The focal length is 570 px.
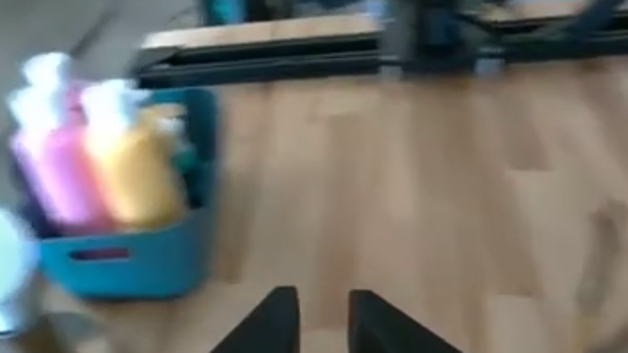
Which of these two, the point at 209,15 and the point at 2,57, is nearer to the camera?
the point at 209,15

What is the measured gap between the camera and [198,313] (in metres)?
0.413

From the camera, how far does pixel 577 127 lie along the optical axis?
55.4cm

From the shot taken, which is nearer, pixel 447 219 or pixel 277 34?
pixel 447 219

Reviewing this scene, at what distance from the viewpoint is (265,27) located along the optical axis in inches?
32.81

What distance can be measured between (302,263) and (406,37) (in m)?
0.356

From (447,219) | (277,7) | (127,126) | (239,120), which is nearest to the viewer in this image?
(127,126)

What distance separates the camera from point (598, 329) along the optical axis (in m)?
0.371

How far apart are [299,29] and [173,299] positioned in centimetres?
49.4

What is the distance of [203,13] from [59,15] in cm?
199.8

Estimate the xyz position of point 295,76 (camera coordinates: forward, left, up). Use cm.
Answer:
(70.1, 2.4, 11.9)

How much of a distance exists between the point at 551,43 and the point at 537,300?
36.6 cm

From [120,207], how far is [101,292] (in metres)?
0.076

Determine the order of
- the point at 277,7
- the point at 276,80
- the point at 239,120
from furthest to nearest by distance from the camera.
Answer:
the point at 277,7
the point at 276,80
the point at 239,120

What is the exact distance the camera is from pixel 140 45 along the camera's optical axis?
3136mm

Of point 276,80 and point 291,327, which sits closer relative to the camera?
point 291,327

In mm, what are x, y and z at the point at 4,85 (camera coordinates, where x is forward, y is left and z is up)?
(2910, 1616, 476)

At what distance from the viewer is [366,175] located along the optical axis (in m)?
0.530

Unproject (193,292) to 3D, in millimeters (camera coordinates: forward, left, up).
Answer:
(431, 94, -89)

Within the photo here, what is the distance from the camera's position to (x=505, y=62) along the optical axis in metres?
0.670

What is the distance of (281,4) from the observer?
8.210 ft

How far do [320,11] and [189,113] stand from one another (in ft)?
6.677

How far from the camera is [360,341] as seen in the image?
9.2 centimetres
